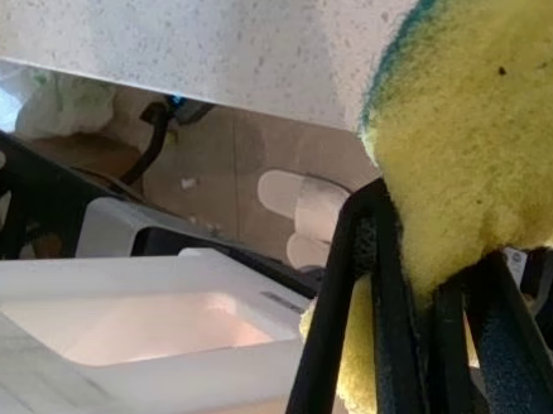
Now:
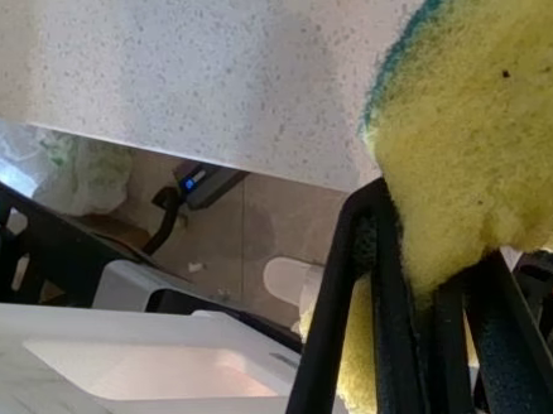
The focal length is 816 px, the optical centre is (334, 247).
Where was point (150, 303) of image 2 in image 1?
[136, 244]
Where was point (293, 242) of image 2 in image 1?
[285, 155]
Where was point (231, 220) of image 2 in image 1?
[222, 133]
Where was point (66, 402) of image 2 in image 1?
[45, 375]
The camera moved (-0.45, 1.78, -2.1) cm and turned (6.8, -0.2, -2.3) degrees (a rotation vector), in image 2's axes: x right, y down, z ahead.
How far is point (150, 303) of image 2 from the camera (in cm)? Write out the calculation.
In image 1: (136, 244)
Lens distortion: small
Corrected for the turn = (136, 244) rotated by (-6.8, 0.2, 2.3) degrees = (136, 333)
Shift in y = 333 - 303 = 30 px
Pixels from centre = 333 - 247 = 86 px
Depth = (focal length · move down - pixels from centre · move ahead) / shift = (816 · 1.78 - 86 · (-2.1)) / 30 = (1452.48 - (-180.6)) / 30 = 1633.08 / 30 = 54.4 cm
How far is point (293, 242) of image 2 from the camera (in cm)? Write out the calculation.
In image 1: (285, 155)
Lens distortion: small
Corrected for the turn = (285, 155) rotated by (-6.8, 0.2, 2.3) degrees = (290, 250)
Shift in y = 250 - 242 = 8 px, too small to triangulate
Depth by eye ≈ 179.1 cm
